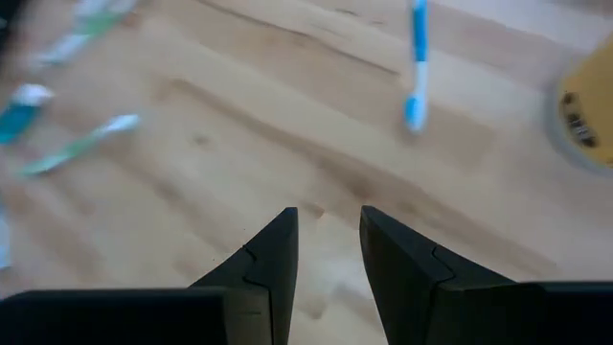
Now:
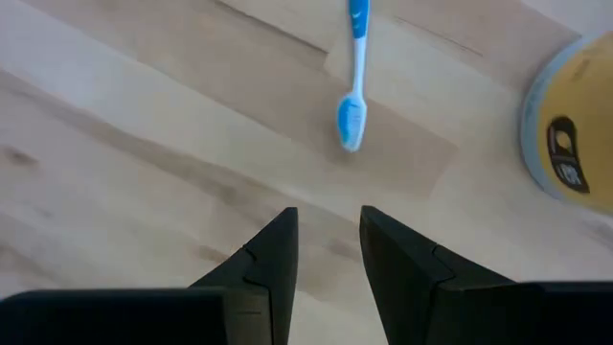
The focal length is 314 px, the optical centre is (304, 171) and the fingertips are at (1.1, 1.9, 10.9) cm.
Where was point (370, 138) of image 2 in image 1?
[430, 125]
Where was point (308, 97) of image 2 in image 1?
[385, 101]
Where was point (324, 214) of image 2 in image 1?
[397, 181]
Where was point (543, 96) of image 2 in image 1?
[559, 88]
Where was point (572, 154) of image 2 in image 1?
[579, 117]
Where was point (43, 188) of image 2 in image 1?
[211, 160]
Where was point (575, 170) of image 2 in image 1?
[583, 129]
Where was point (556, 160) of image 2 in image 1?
[570, 126]
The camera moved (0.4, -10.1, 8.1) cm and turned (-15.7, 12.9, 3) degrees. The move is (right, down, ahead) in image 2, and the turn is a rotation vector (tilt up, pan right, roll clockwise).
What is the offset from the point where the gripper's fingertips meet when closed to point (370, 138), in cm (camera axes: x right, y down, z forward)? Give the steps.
In image 1: (430, 125)
Lens distortion: small
Corrected for the turn = (430, 125) rotated by (15.7, -12.9, -3) degrees = (355, 32)
Parallax in y = 32 − 138 = -106 px
Pixels from centre = 32 − 171 = -139 px
Depth = (focal length × move down − pixels from centre × move ahead) ÷ parallax = (314 × (-10.1) − (-139) × 8.1) ÷ (-106) = (-3171.4 − (-1125.9)) ÷ (-106) = -2045.5 ÷ (-106) = 19.3 cm
Right of the camera = (x − centre x) × depth ÷ focal length = (370 − 304) × 19.3 ÷ 314 = 4.1 cm
Down from the camera = (y − centre y) × depth ÷ focal length = (138 − 171) × 19.3 ÷ 314 = -2.0 cm
Offset = (right, down, depth) − fingertips = (4.1, -2.0, 19.3) − (1.1, 1.9, 10.9) = (3.0, -3.9, 8.4) cm
Between the fingers? no
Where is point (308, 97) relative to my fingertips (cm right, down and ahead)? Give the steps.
In image 1: (385, 101)
Lens distortion: small
Corrected for the turn = (385, 101) rotated by (15.7, -12.9, -3) degrees = (310, 3)
Parallax in y = 3 − 97 = -94 px
Pixels from centre = 3 − 171 = -168 px
Depth = (focal length × move down − pixels from centre × move ahead) ÷ parallax = (314 × (-10.1) − (-168) × 8.1) ÷ (-94) = (-3171.4 − (-1360.8)) ÷ (-94) = -1810.6 ÷ (-94) = 19.3 cm
Right of the camera = (x − centre x) × depth ÷ focal length = (308 − 304) × 19.3 ÷ 314 = 0.2 cm
Down from the camera = (y − centre y) × depth ÷ focal length = (97 − 171) × 19.3 ÷ 314 = -4.5 cm
Offset = (right, down, depth) − fingertips = (0.2, -4.5, 19.3) − (1.1, 1.9, 10.9) = (-0.9, -6.4, 8.4) cm
Between the fingers? no
